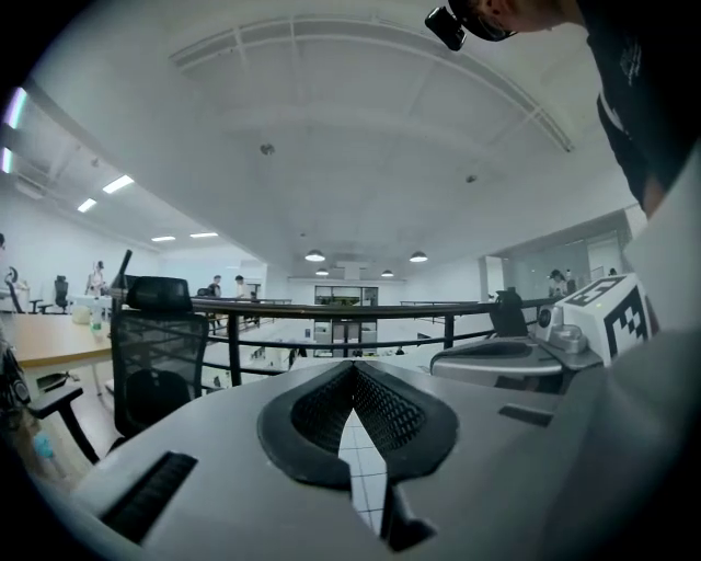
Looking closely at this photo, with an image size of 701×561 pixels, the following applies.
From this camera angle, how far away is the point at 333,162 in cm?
264.6

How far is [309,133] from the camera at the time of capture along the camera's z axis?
2.01 metres

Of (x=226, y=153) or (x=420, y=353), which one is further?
(x=226, y=153)

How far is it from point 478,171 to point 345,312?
3.75 m

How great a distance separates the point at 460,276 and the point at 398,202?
113.85 inches

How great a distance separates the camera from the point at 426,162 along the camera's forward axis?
2.53m

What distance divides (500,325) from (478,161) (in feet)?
10.31

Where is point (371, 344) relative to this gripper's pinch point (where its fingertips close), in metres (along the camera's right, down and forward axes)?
(0.116, 0.341, 0.854)

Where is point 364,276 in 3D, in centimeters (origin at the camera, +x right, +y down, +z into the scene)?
(56.6, -14.1, 727.8)

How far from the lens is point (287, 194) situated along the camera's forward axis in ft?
11.00

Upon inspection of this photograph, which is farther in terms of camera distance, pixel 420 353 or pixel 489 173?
pixel 489 173

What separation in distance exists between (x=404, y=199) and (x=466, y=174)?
1.47 meters

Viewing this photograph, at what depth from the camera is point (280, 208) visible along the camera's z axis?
3817 millimetres

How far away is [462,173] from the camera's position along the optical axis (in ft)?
8.54

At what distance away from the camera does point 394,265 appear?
7241mm

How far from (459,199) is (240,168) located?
15.364 ft

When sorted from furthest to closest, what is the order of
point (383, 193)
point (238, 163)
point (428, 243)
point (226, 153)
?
point (428, 243), point (383, 193), point (238, 163), point (226, 153)

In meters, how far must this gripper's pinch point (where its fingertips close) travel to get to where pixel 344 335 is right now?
8.32

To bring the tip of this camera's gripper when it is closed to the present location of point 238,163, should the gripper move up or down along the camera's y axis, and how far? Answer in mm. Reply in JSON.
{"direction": "up", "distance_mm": 2053}

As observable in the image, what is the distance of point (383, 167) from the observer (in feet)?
9.04

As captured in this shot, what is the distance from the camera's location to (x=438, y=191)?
3.20 metres

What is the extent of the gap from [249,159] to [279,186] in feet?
2.83

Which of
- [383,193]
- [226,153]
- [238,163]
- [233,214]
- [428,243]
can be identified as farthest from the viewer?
[428,243]

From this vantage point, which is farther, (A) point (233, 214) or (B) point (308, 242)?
(B) point (308, 242)

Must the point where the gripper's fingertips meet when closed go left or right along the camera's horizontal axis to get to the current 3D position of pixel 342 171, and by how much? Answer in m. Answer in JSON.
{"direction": "left", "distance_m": 0.184}

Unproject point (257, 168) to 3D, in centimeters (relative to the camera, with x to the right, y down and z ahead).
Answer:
(-175.5, -210.3, 252.1)

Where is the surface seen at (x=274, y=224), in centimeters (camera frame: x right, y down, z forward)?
(-214.9, -156.1, 425.2)
